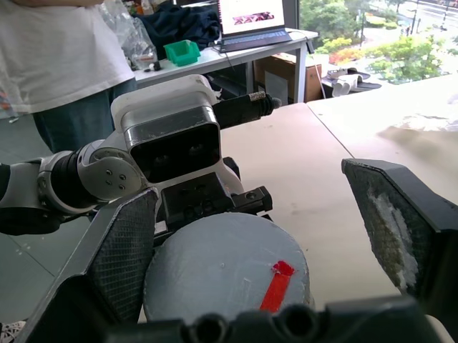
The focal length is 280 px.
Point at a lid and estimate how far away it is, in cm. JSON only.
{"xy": [225, 274], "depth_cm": 8.1}
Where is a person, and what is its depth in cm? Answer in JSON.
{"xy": [65, 50], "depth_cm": 83.9}
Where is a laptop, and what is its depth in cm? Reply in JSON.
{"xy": [250, 17], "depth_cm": 141.0}
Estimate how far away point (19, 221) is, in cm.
25.8
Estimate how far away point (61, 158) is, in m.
0.261
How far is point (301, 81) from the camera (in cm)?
135.6
